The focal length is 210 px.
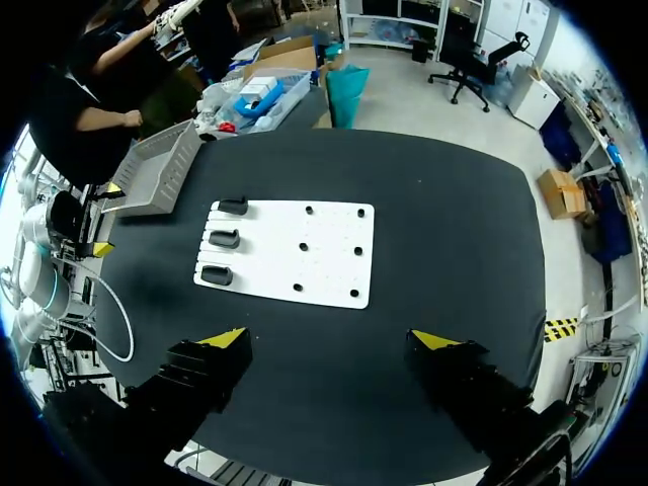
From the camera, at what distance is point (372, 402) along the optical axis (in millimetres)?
256

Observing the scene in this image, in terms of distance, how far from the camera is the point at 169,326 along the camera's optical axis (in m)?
0.318

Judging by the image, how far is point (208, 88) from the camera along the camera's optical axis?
0.538 m

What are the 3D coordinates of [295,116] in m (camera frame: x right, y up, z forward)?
(-0.114, 0.471, 0.617)

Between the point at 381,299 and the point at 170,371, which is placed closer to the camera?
the point at 170,371

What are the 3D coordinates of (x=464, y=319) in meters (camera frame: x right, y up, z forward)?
(0.209, -0.101, 0.270)

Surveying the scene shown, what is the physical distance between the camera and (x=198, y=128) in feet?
2.145

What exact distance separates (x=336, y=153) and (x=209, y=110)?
755mm

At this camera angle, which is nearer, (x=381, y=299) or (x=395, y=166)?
(x=381, y=299)

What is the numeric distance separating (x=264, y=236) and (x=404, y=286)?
22.9cm

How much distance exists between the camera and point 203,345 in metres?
0.066

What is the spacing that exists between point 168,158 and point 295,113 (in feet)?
1.489

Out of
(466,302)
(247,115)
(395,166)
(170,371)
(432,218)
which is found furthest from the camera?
(247,115)

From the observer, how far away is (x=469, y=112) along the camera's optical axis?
4.306 feet

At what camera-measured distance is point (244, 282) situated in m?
0.316

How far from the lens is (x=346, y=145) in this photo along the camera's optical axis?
0.374m

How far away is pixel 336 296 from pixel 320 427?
217 millimetres

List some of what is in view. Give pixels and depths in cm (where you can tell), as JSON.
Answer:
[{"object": "grey box", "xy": [153, 167]}, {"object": "board", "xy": [324, 244], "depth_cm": 31.7}]
